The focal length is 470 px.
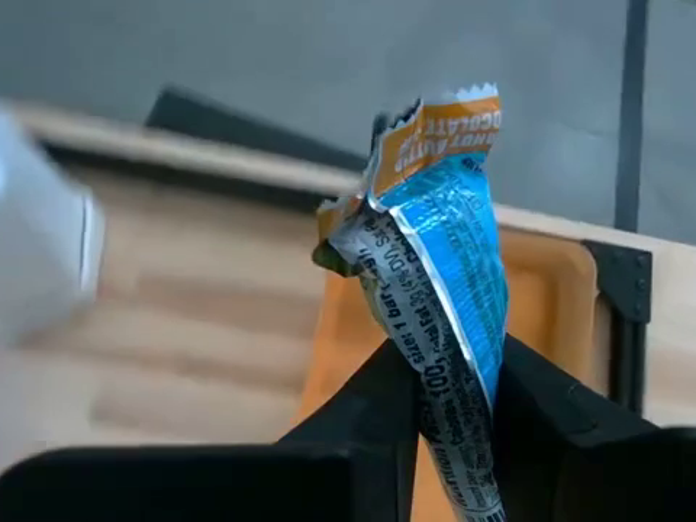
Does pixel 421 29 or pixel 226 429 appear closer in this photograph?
pixel 226 429

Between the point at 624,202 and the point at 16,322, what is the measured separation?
4.311 feet

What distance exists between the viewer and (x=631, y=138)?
124.7cm

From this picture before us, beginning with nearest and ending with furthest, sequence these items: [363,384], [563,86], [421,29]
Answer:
[363,384], [421,29], [563,86]

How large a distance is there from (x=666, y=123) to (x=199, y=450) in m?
1.599

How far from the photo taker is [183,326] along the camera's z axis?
0.368 meters

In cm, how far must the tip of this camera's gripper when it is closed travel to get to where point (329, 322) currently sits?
26.6

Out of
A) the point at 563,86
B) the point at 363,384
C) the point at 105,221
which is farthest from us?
the point at 563,86

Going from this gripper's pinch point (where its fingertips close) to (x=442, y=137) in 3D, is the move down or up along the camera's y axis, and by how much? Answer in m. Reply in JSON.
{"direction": "up", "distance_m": 0.045}

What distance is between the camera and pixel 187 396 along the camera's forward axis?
357 millimetres

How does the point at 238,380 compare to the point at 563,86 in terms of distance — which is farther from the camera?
the point at 563,86

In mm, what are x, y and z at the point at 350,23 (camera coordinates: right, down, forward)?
(7, -570, 1132)

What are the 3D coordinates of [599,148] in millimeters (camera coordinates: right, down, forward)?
(697, -312, 1230)

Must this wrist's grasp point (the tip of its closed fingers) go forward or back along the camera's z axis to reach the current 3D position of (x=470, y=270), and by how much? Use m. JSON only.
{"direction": "back", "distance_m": 0.026}

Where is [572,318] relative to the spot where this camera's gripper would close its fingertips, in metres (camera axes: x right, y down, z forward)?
(0.145, 0.025, 0.229)

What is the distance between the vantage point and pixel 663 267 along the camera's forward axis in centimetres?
37.1

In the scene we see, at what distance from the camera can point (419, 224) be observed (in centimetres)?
7.8

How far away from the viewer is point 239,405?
355mm

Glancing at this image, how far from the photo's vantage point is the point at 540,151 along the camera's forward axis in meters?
1.211

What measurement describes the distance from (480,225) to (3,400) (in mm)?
393

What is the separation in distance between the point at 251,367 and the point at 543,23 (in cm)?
137.0

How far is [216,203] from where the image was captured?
15.36 inches

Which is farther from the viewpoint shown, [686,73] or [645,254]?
[686,73]

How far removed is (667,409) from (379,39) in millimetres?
1031

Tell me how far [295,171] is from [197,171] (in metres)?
0.077

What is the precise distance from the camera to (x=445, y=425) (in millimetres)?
82

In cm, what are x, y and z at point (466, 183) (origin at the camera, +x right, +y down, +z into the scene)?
(2.3, -1.5, 8.8)
